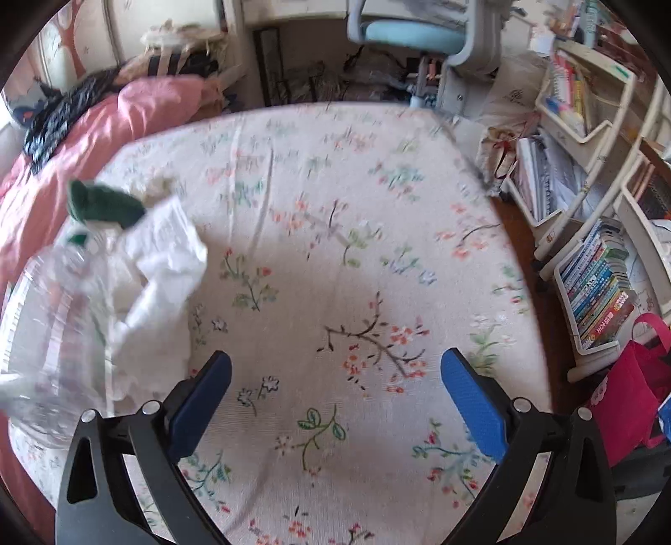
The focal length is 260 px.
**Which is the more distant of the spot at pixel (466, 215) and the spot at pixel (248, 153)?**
the spot at pixel (248, 153)

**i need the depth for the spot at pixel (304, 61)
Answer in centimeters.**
110.7 cm

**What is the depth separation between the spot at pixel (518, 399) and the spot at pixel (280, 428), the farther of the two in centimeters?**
3.8 cm

